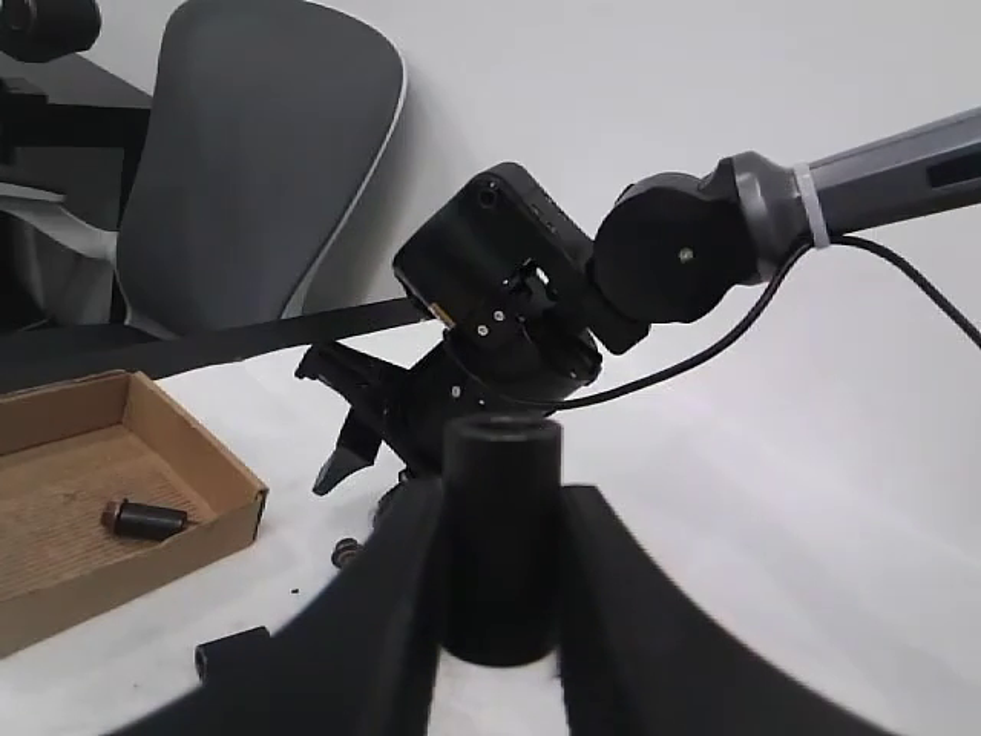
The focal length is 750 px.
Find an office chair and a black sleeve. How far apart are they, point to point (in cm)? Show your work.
Office chair: pixel (261, 170), depth ≈ 105.3 cm
Black sleeve: pixel (503, 505), depth ≈ 9.5 cm
Offset in the image plane ≈ 40.7 cm
Depth offset = 105.3 - 9.5 = 95.8 cm
Distance = √(offset in the image plane² + depth offset²) = √(40.7² + 95.8²) = 104.1 cm
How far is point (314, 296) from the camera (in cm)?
122.4
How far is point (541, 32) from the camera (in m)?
0.853
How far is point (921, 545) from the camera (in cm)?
65.4
